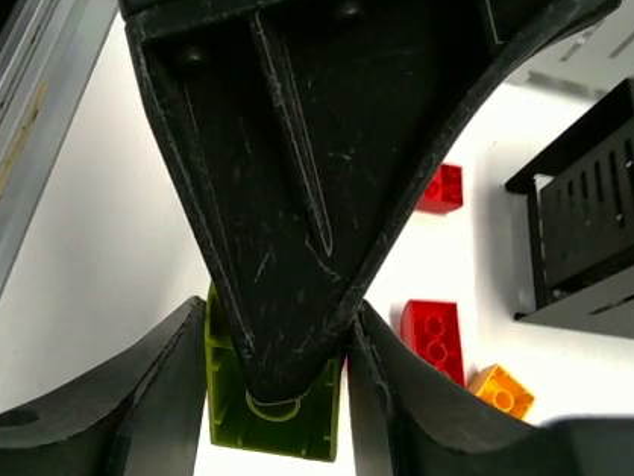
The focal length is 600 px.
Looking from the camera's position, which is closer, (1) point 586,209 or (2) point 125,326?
(2) point 125,326

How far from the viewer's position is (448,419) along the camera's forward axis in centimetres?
7.7

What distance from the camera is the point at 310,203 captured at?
115mm

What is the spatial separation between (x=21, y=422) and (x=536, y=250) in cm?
39.5

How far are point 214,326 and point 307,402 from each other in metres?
0.029

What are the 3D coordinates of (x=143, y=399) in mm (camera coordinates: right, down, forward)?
(-26, 24, 87)

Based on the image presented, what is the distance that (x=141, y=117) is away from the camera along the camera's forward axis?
391 mm

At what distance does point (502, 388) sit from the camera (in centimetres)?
35.7

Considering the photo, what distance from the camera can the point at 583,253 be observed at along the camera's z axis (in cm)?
36.0

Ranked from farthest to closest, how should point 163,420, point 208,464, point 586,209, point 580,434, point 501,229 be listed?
point 501,229, point 586,209, point 208,464, point 163,420, point 580,434

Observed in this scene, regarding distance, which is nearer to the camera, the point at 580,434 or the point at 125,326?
the point at 580,434

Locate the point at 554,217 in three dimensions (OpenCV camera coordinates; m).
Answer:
(0.158, -0.014, 0.398)

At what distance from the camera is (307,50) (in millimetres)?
113

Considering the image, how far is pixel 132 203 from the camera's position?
0.366 meters

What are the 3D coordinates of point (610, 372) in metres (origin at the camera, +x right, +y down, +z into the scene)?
(0.201, 0.092, 0.407)

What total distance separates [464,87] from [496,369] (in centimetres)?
28.8

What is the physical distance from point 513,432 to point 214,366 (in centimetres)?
8.9

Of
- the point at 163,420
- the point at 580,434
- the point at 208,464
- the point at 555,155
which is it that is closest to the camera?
the point at 580,434

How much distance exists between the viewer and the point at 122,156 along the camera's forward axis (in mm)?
377

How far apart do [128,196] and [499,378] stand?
0.836 feet

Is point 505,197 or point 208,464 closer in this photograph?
point 208,464

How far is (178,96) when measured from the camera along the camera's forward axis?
0.373ft
